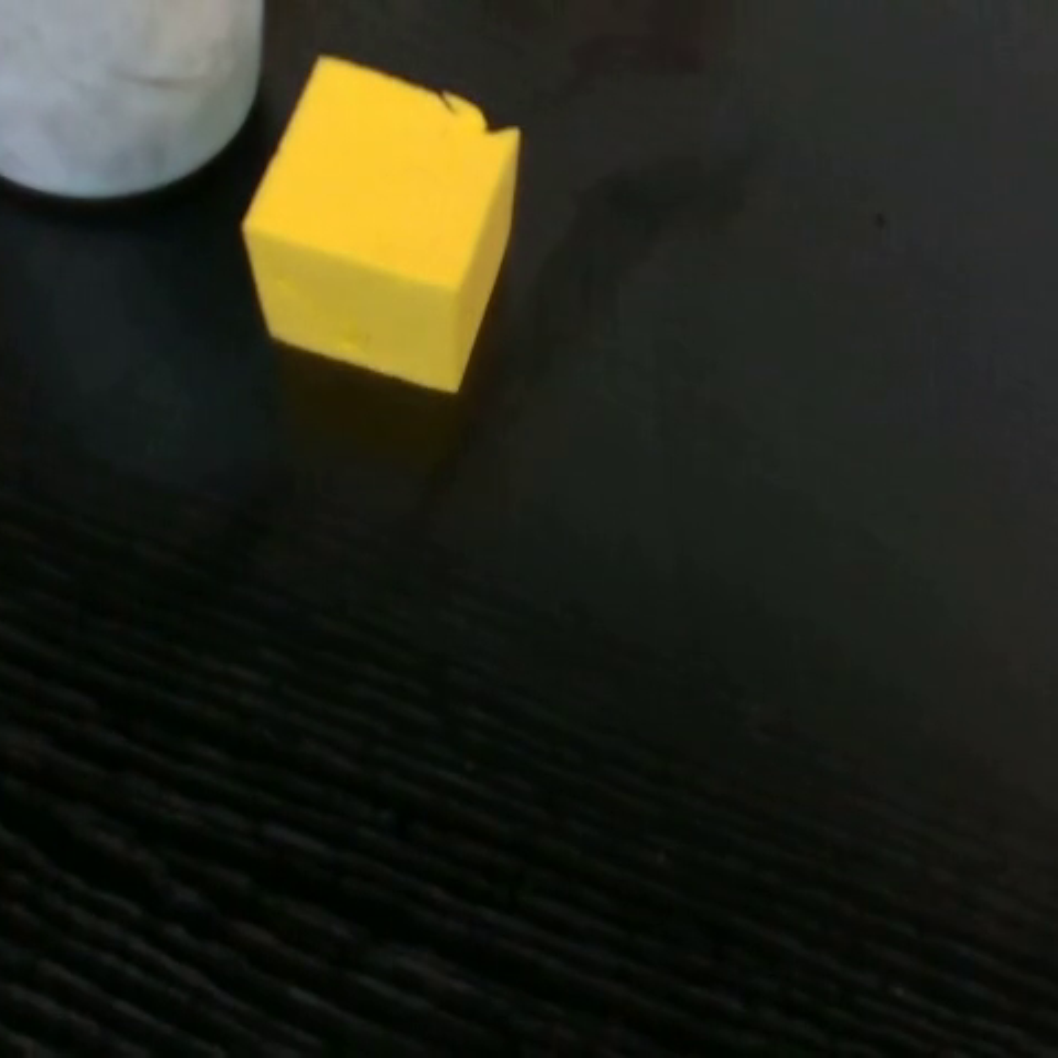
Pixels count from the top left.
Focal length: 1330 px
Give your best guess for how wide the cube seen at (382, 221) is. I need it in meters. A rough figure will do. Looks like 0.05 meters.
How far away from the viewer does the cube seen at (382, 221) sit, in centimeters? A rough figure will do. That's 22 centimeters.
